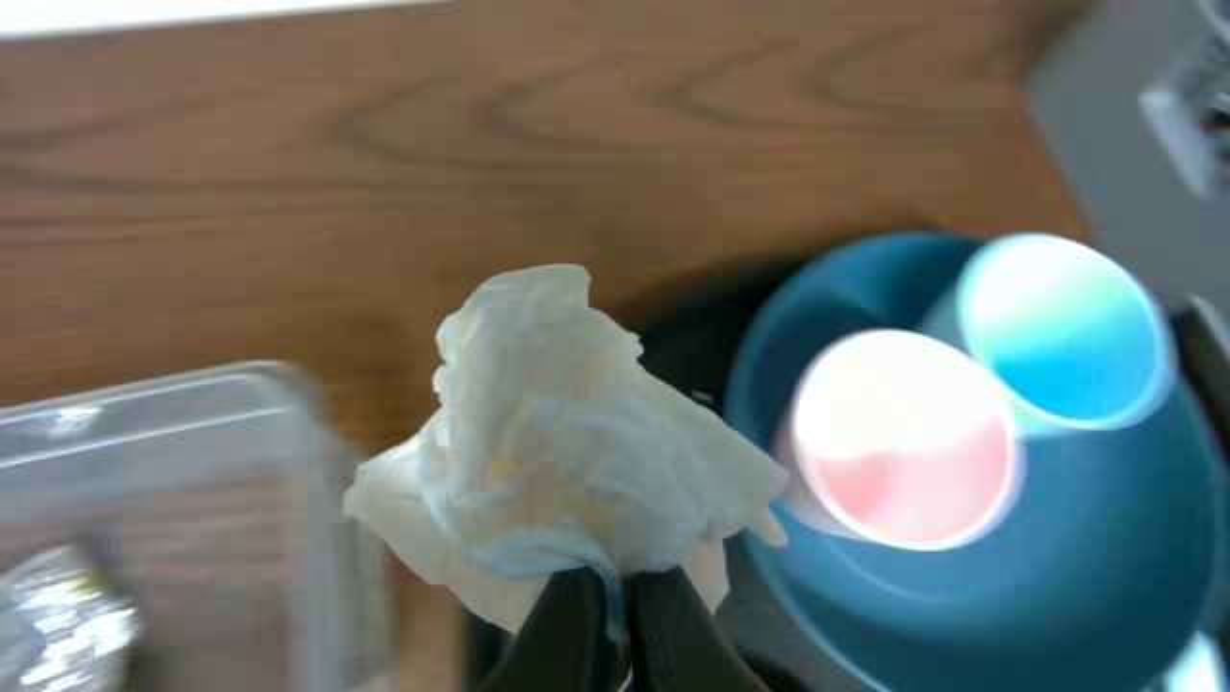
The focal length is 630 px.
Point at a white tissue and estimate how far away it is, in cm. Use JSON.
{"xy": [544, 493], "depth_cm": 8.3}
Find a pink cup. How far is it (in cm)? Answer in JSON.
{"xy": [894, 444], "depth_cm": 23.9}
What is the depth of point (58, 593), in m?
0.256
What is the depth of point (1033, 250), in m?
0.239
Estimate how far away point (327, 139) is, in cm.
36.1
